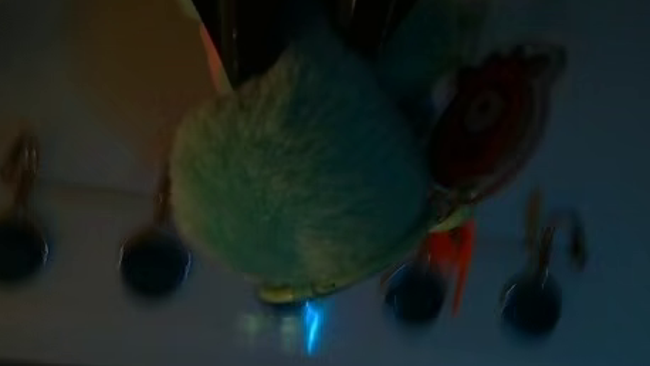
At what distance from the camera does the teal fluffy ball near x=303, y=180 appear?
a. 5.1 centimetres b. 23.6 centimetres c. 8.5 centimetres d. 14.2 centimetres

c

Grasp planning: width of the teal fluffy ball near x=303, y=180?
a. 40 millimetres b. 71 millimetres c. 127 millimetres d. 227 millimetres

a

